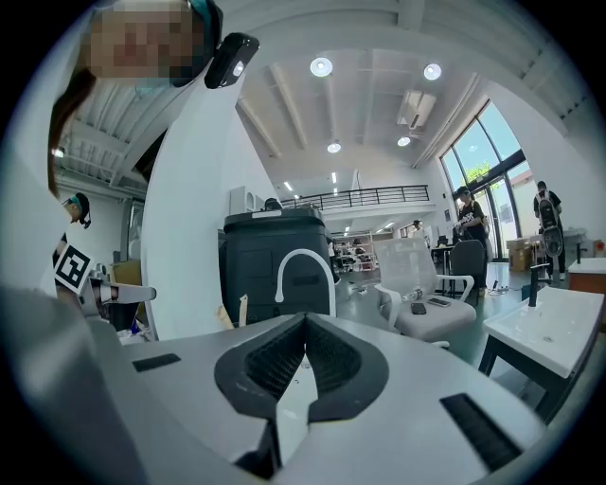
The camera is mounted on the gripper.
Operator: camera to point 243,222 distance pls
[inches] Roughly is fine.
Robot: 24 inches
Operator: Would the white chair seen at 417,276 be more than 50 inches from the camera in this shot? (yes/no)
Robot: No
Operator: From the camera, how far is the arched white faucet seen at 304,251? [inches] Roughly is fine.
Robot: 16 inches
